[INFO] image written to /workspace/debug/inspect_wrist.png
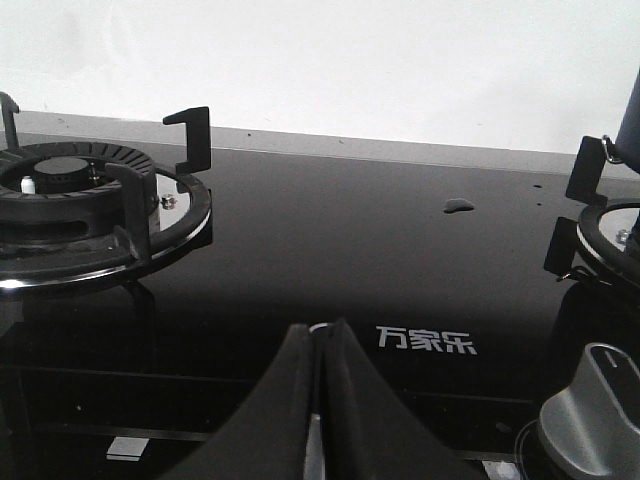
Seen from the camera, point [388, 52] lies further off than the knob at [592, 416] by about 344 mm.
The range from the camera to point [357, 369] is 90 mm.
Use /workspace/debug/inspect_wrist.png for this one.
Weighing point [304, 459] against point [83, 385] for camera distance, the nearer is point [304, 459].
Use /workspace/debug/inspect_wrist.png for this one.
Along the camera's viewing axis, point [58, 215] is 275 mm out.
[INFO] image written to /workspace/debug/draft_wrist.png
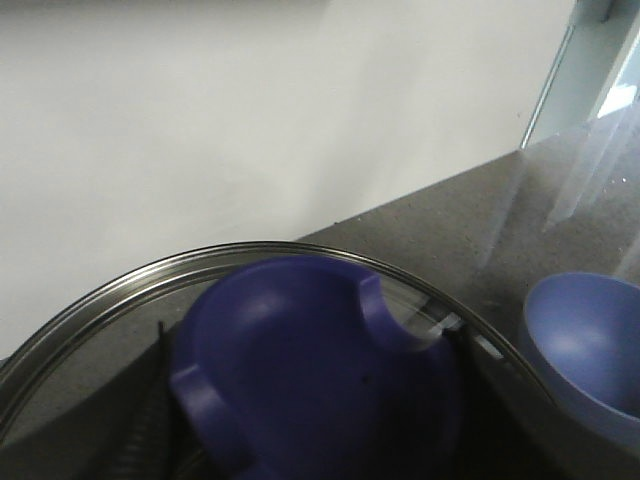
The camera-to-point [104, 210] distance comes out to 364 mm.
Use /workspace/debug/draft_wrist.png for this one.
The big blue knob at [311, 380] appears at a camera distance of 104 mm.
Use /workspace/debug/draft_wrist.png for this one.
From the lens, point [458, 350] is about 100 mm away.
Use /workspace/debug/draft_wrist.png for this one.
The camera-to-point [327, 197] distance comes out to 530 mm.
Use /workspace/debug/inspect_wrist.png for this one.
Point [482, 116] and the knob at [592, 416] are 424 mm apart.
